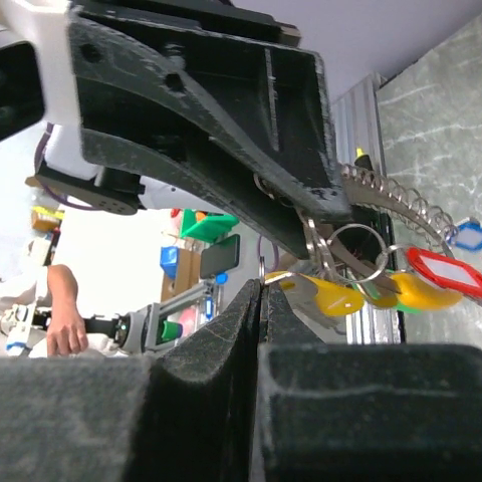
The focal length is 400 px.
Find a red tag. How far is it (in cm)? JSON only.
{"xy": [450, 273], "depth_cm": 15.3}
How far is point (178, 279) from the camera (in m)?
2.657
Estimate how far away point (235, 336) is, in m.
0.088
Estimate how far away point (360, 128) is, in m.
0.678
